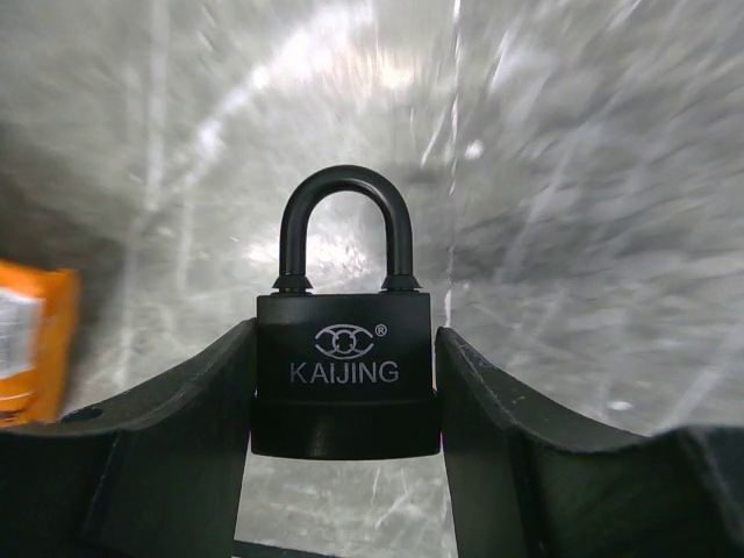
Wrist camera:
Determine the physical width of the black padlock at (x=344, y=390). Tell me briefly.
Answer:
Somewhere near 2.0 inches.
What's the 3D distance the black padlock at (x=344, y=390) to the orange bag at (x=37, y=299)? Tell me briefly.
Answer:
I'd say 6.0 inches.
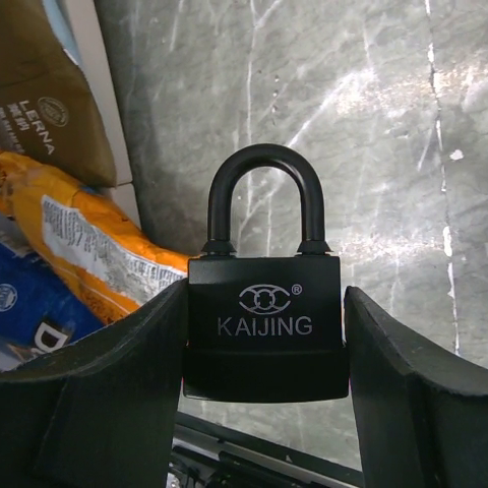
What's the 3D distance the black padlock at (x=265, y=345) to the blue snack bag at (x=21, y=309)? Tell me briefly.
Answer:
I'd say 15.8 inches.
